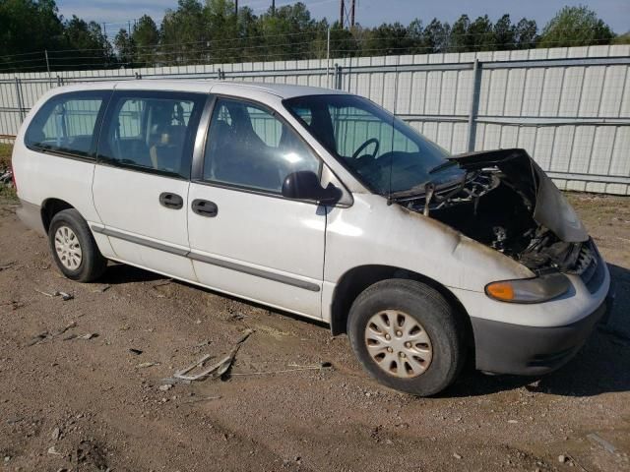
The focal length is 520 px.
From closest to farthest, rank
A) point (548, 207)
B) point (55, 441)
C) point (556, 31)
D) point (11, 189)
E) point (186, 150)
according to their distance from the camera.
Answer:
point (55, 441) < point (548, 207) < point (186, 150) < point (11, 189) < point (556, 31)

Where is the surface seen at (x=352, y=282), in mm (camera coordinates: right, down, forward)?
(246, 304, 3375)

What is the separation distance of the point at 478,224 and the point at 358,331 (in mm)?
1051

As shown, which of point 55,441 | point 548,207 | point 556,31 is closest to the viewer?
point 55,441

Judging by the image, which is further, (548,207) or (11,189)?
(11,189)

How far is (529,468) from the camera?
258cm

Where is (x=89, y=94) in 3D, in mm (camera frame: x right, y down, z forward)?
(-2049, -1281, 4711)

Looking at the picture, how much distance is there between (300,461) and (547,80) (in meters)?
8.96

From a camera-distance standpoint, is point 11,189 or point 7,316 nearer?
point 7,316

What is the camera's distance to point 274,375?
3.45 meters

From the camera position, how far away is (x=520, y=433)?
2.87 metres

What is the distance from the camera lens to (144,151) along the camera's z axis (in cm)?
417

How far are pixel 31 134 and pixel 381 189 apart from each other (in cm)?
371

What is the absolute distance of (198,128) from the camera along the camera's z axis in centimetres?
385

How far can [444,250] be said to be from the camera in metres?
2.92

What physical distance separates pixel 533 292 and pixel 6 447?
288cm

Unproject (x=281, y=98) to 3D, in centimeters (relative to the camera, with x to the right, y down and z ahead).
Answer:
(-24, -97, 366)

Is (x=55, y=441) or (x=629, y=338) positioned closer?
(x=55, y=441)

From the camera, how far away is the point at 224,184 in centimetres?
370

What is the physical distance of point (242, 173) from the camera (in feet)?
12.0

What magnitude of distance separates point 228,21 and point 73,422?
4089cm

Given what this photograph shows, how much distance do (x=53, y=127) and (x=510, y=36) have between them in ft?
93.8

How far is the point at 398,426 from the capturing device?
2.93 metres
